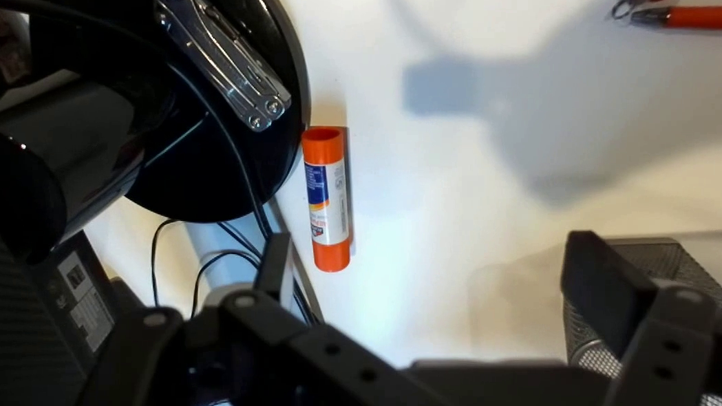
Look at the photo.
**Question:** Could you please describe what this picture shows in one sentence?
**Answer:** A dark gripper is held over a white surface with an orange and white glue stick, a silver multi-tool on a round black object, black cables, a black mesh container and part of an orange-red pen-like object.

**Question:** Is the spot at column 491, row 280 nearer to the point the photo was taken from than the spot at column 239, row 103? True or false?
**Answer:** false

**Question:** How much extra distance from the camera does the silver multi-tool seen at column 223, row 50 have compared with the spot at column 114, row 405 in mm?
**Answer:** roughly 198 mm

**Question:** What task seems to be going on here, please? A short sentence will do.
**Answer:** The open gripper seems to be reaching towards items on a table, perhaps to pick one up.

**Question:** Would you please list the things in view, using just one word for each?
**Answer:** Gripper, glue, multi-tool, cables, container, pen, table

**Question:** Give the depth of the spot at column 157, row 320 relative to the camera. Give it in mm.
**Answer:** roughly 105 mm

